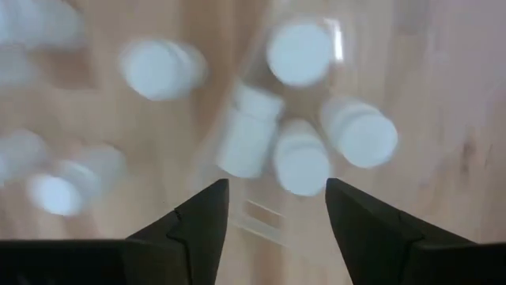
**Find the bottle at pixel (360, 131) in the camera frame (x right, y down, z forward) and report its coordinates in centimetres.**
(6.6, -0.8, 15.9)

